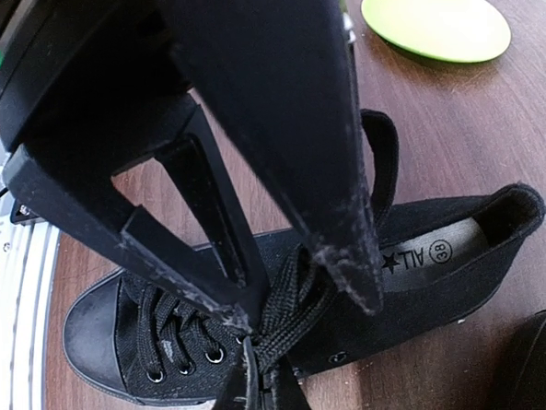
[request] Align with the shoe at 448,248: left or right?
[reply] Right
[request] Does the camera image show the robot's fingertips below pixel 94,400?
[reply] No
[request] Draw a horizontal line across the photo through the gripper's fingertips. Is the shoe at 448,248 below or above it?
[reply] Above
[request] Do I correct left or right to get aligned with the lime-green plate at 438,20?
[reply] Right
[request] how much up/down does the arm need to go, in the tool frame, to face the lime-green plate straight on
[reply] Up 14.1 cm
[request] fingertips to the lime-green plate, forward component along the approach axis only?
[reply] 23.0 cm
